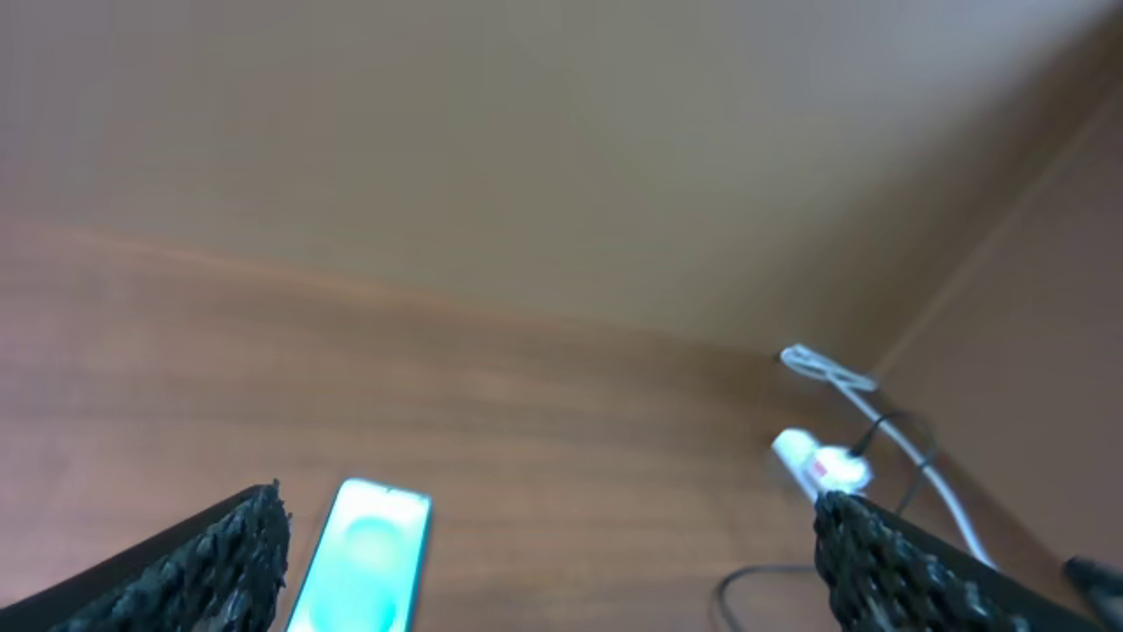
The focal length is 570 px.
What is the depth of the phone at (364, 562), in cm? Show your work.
True span ≈ 7.1 cm
Edge pixels: (315, 553), (420, 573)
Span in the image = √((420 - 315)² + (573 - 553)²) = 107 px
Depth = focal length × true span / span in the image = 570 × 7.1 / 107 = 37.8 cm
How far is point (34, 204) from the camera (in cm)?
50.1
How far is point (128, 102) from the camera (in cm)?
47.9
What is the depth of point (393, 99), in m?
0.544
